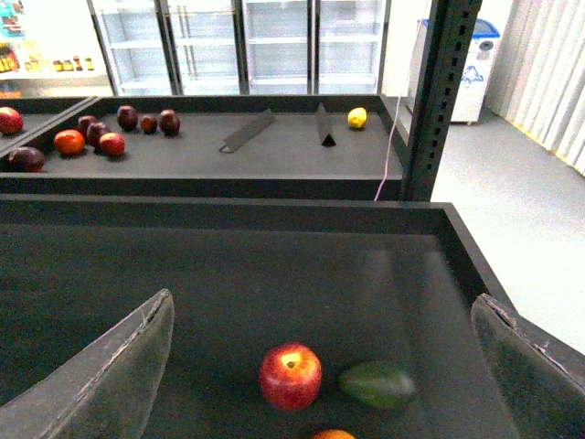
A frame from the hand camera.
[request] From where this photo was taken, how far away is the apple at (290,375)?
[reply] The distance from the camera to the apple at (290,375) is 44.8 cm.
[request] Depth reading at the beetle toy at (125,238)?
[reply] The camera can't see the beetle toy from here.
